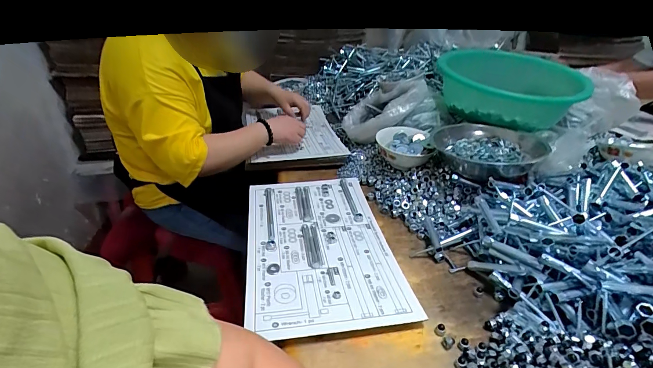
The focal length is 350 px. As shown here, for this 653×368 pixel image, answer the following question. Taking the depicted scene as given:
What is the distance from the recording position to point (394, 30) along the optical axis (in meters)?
1.48

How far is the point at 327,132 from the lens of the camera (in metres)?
1.02

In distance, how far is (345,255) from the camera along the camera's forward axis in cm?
59.0

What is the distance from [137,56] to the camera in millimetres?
643

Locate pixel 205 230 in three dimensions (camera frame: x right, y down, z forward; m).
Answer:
(-0.323, 0.123, 0.937)

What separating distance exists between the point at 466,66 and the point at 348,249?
0.59 m

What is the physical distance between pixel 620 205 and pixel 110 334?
30.59 inches

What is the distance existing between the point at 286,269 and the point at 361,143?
1.435ft

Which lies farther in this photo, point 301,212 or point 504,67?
point 504,67

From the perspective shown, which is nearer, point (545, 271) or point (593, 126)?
point (545, 271)

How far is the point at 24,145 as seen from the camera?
3.897 feet

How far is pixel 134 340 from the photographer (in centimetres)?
19.1

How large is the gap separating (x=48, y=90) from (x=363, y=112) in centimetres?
112.7

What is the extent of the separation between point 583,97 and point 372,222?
0.56 m

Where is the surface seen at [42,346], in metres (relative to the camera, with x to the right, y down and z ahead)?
(-0.128, 0.073, 0.157)

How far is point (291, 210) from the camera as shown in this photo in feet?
2.29

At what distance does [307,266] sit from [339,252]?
63 millimetres

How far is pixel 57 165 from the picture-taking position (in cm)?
125.3

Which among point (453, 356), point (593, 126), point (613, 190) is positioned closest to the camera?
point (453, 356)

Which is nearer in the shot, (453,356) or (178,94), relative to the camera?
(453,356)

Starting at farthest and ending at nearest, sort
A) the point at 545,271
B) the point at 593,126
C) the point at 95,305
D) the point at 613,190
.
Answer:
the point at 593,126 → the point at 613,190 → the point at 545,271 → the point at 95,305

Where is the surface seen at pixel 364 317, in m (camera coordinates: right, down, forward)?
(0.051, 0.179, 0.472)

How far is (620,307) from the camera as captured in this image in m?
0.44
